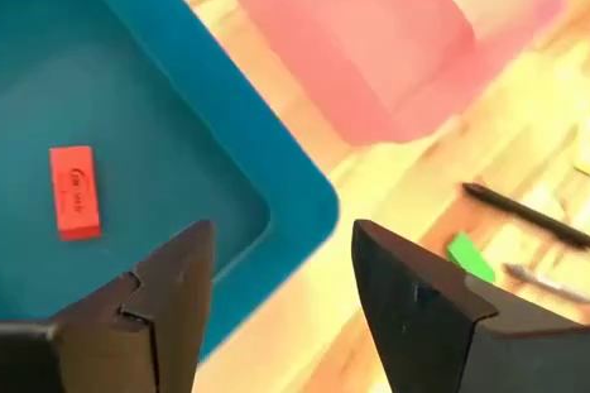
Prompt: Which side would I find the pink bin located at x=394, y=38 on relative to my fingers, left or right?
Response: Right, I think.

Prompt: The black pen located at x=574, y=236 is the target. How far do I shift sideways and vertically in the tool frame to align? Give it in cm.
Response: It's 25.2 centimeters to the right and 11.0 centimeters down in the gripper's frame.

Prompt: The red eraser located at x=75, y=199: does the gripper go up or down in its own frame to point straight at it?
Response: You'd move down.

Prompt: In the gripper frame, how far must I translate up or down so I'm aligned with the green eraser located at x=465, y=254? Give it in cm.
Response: Move 10.5 centimeters down.

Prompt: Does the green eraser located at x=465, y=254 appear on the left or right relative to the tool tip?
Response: The green eraser located at x=465, y=254? right.

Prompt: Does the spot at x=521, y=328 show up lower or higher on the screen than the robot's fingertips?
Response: The spot at x=521, y=328 is lower in the image.

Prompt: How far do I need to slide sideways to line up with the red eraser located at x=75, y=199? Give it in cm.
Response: 10.7 centimeters to the left, approximately.

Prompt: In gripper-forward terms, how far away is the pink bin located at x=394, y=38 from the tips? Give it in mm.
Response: 236 millimeters forward.

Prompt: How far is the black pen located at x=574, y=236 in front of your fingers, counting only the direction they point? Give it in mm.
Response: Approximately 197 millimeters.

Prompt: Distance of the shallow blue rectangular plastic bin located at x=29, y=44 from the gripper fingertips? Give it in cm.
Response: I estimate 21.0 centimeters.

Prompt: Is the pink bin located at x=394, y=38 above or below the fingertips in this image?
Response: The pink bin located at x=394, y=38 appears above the fingertips in the image.

